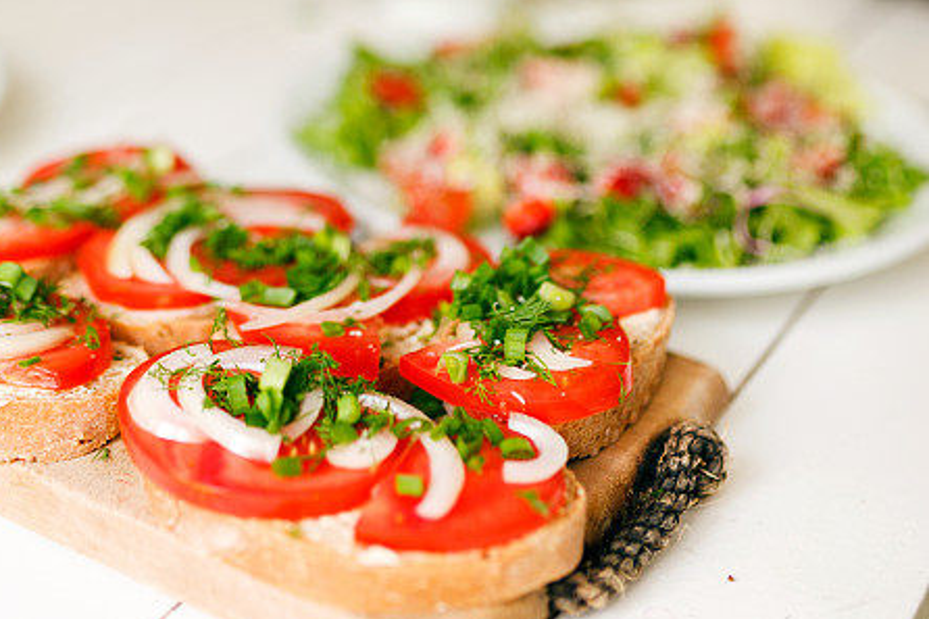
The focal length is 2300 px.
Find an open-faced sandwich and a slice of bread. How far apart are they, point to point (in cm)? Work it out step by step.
Open-faced sandwich: at (350, 482), depth ≈ 60.0 cm
Slice of bread: at (378, 567), depth ≈ 58.8 cm
Offset across the image ≈ 2.0 cm
Depth offset = 60.0 − 58.8 = 1.2 cm
Total distance = √(offset across the image² + depth offset²) = √(2.0² + 1.2²) = 2.3 cm
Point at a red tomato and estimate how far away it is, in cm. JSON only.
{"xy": [242, 474], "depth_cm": 60.2}
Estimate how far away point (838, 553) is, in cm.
63.8
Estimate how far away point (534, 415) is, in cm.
62.9
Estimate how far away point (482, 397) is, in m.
0.631
